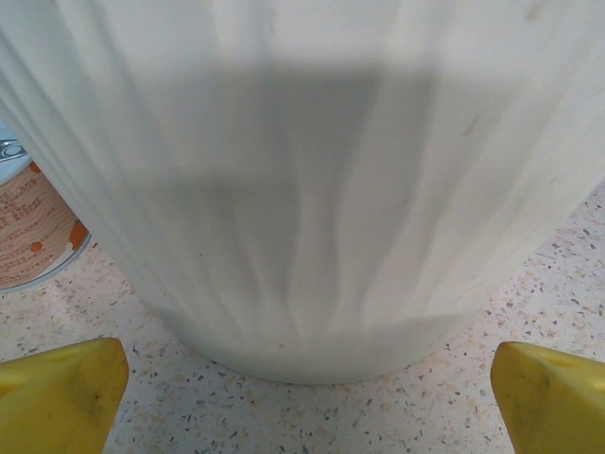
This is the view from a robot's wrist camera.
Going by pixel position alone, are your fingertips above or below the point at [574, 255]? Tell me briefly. The fingertips appear below the point at [574, 255] in the photo.
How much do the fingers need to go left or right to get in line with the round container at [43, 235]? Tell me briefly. Maybe 13.7 cm left.
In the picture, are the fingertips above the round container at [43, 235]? No.
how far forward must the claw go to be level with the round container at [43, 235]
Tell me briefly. 9.5 cm forward.
